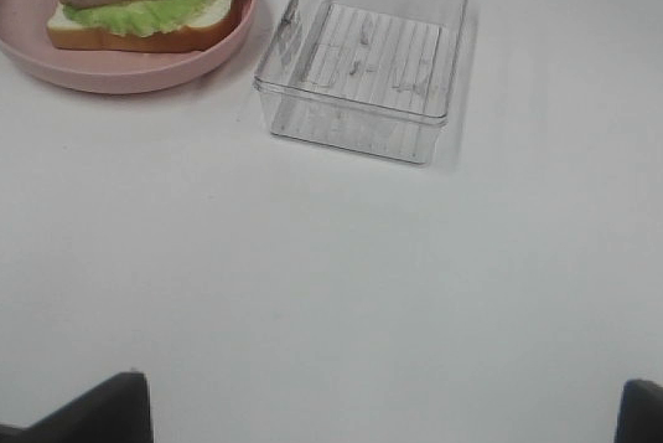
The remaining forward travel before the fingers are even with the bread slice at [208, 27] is 15.9 inches.
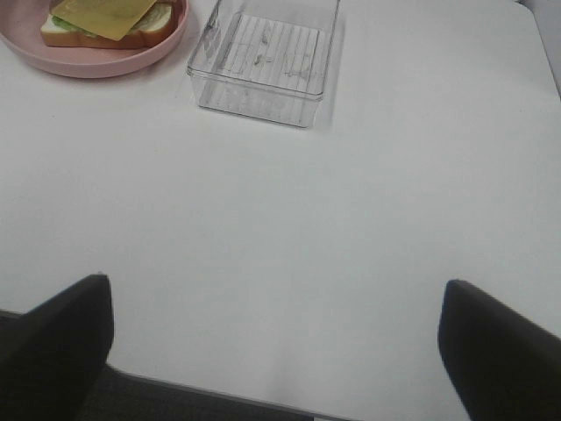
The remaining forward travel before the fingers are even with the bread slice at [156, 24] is 16.3 inches.
